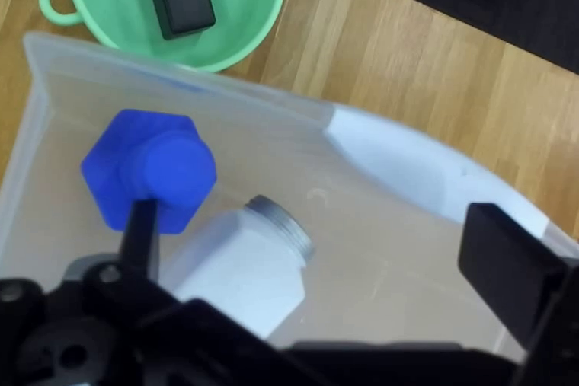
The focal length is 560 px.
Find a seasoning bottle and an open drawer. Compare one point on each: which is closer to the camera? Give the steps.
Seasoning bottle: at (247, 265), depth ≈ 18.6 cm
Open drawer: at (376, 281), depth ≈ 24.6 cm
Depths: 18.6 < 24.6
Closer to the camera: seasoning bottle
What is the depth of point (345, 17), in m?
0.483
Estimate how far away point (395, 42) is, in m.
0.497
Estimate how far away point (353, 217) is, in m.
0.240
